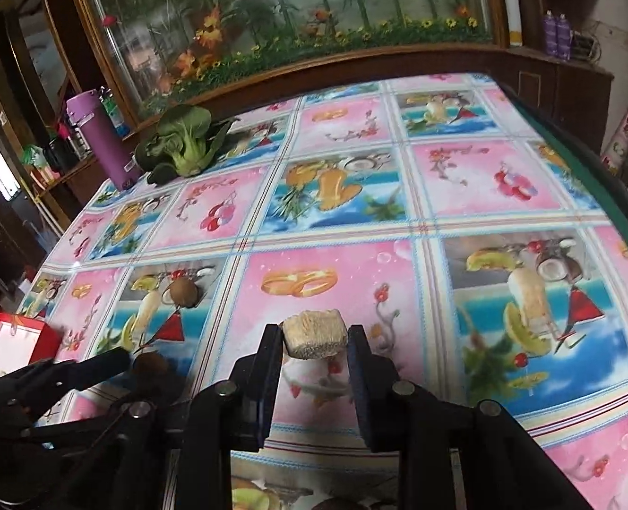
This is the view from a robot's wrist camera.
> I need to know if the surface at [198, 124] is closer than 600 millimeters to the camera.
yes
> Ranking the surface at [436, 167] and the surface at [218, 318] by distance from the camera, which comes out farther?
surface at [436, 167]
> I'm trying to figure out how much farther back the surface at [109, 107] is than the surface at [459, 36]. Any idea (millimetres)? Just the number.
216
